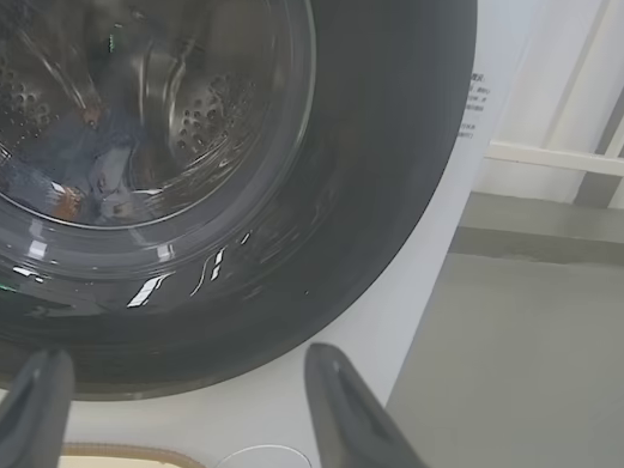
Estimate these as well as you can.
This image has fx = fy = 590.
distance from camera to the spot at (555, 160)?
Options: 241.9 centimeters | 154.9 centimeters | 377.8 centimeters
154.9 centimeters
What distance is the spot at (537, 77) from the camera at?
Options: 145.3 centimeters | 256.6 centimeters | 82.3 centimeters
145.3 centimeters
Say whether the spot at (410, 393) sits closer to the lens than the spot at (66, 228) does.
Options: Yes | No
No
From the camera, how far is the spot at (392, 86)?
Options: 38.1 centimeters | 26.7 centimeters
38.1 centimeters
How far is the spot at (564, 364) from me, looking through this camera?
Options: 107.4 centimeters | 50.8 centimeters | 24.0 centimeters | 227.1 centimeters
107.4 centimeters
Camera-to-spot at (250, 295) range?
Options: 42.7 centimeters | 23.2 centimeters
42.7 centimeters
How far is the spot at (250, 295) from the spot at (410, 393)?
Options: 53.4 centimeters | 28.9 centimeters | 15.6 centimeters
53.4 centimeters
